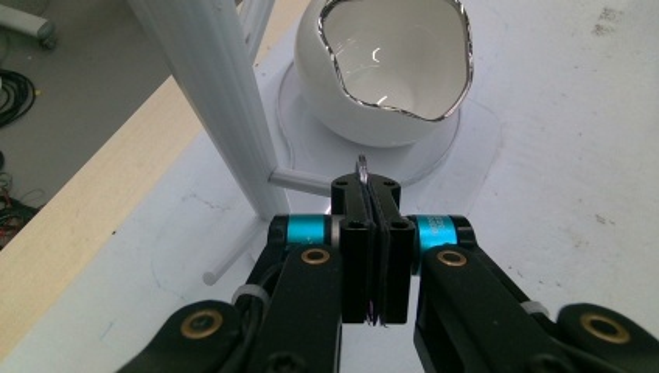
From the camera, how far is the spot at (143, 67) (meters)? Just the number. 1.110
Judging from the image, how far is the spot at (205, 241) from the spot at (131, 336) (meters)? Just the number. 0.083
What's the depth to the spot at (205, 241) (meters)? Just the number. 0.270
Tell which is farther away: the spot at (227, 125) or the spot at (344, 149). spot at (344, 149)
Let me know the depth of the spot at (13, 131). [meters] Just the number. 1.011
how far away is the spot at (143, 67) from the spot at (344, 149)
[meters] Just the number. 1.096
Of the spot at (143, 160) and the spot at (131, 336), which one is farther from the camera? spot at (143, 160)
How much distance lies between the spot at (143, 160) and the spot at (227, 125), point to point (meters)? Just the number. 0.257
